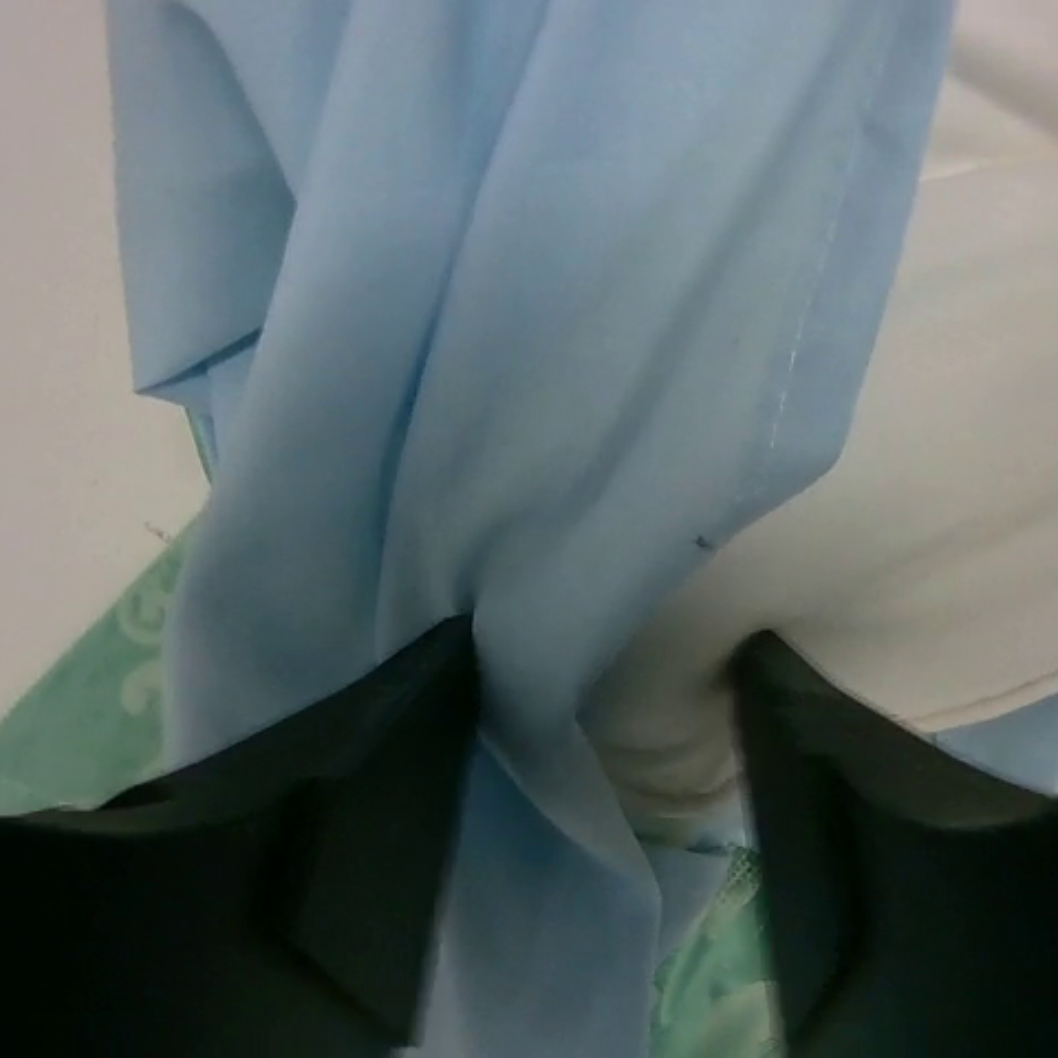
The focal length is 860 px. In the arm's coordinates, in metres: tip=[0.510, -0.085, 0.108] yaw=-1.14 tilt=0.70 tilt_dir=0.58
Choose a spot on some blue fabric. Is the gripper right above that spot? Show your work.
Blue fabric: pixel (508, 285)
Going straight down, the gripper lands at: (600, 635)
Offset right in the picture ≈ -0.008 m
Offset up in the picture ≈ 0.057 m
Picture right, in the arm's axes = (cos(yaw), sin(yaw)) = (cos(-1.14), sin(-1.14)) = (0.418, -0.909)
Picture up, in the arm's axes = (-sin(yaw), cos(yaw)) = (0.909, 0.418)
Move = offset right · picture right + offset up · picture up = -0.008 · (0.418, -0.909) + 0.057 · (0.909, 0.418) = (0.048, 0.031) m
Target = tip + move = (0.510, -0.085) + (0.048, 0.031) = (0.558, -0.054) m
Length of the move = √(0.048² + 0.031²) = 0.057 m
Lined up (within 0.02 m)? 0.057 ≥ 0.02, so no
